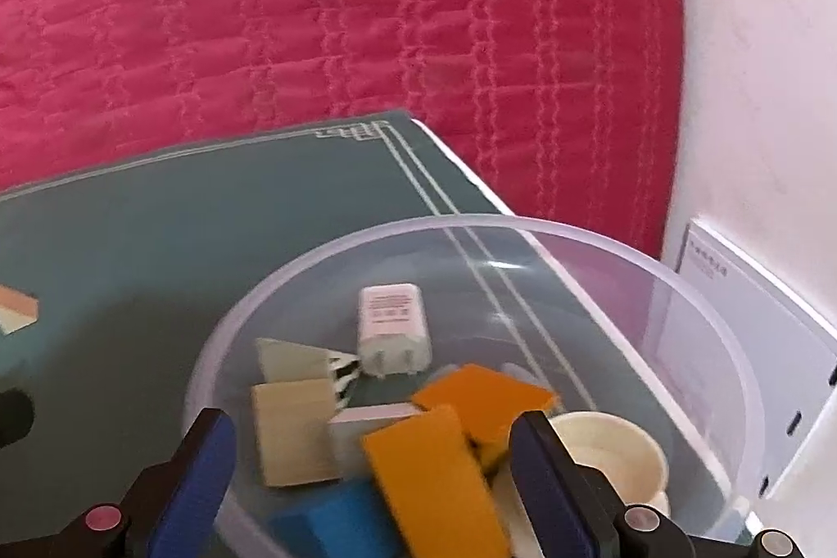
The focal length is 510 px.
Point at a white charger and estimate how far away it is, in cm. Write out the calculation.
Location: (392, 341)
Opposite edges: (359, 333), (426, 326)
Span in pixels = sqrt((426 - 359)**2 + (333 - 326)**2) = 67 px
Actual span ~ 2.9 cm
Distance = focal length * actual span / span in pixels = 510 * 2.9 / 67 = 22.1 cm
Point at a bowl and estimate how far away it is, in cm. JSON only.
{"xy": [570, 307], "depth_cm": 25.8}
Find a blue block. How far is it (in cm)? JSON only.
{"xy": [342, 533], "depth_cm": 14.3}
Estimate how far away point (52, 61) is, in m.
0.529
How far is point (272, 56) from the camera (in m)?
0.591
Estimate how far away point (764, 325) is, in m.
0.612
